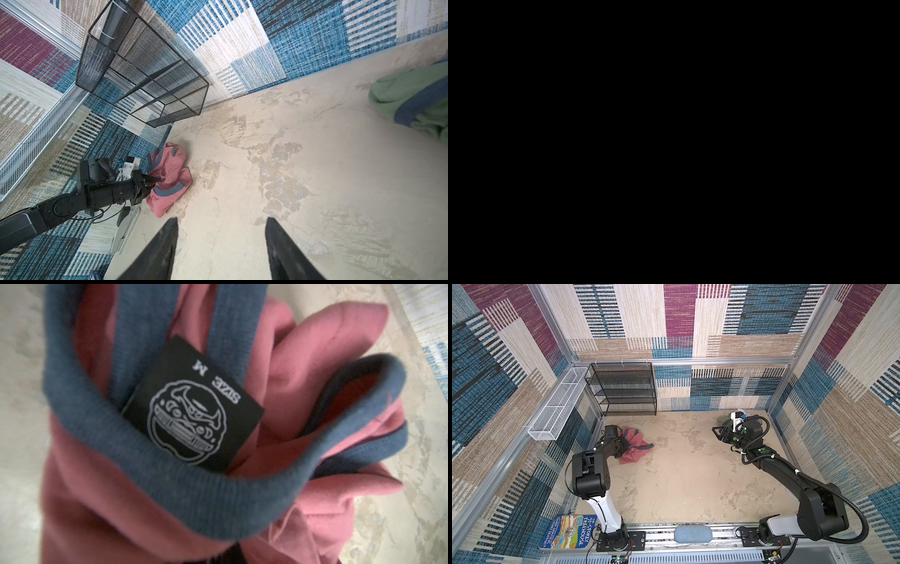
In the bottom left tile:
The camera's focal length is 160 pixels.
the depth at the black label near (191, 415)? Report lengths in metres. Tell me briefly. Relative to the camera, the black label near (191, 415) sits at a depth of 0.072 metres.
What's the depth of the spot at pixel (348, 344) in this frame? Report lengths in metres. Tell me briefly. From where the picture was taken, the spot at pixel (348, 344) is about 0.087 metres away.
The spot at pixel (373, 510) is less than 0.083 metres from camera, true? No.
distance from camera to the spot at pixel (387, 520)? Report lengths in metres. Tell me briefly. Measured from the camera, the spot at pixel (387, 520) is 0.205 metres away.
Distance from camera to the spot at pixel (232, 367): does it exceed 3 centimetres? Yes.
